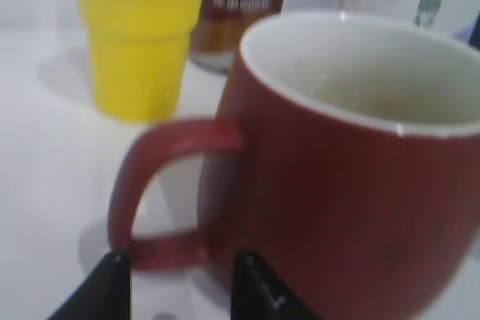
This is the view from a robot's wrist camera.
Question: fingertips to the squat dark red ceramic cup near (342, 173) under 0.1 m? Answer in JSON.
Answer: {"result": true}

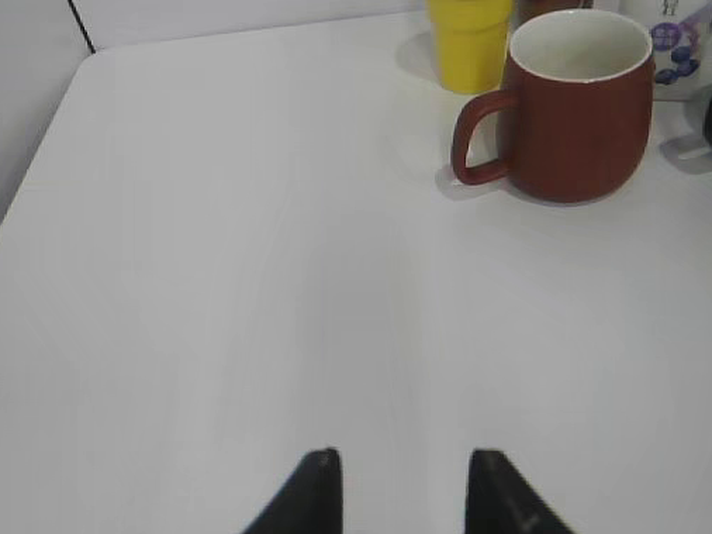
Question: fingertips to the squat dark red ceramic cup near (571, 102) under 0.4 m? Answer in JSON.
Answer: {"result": true}

